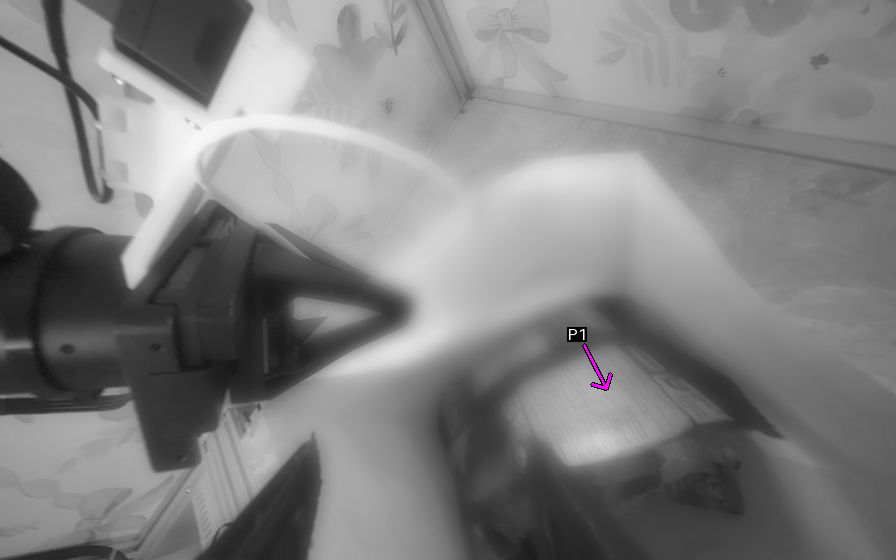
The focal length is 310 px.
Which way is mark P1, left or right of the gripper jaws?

Right

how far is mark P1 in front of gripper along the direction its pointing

6.6 cm

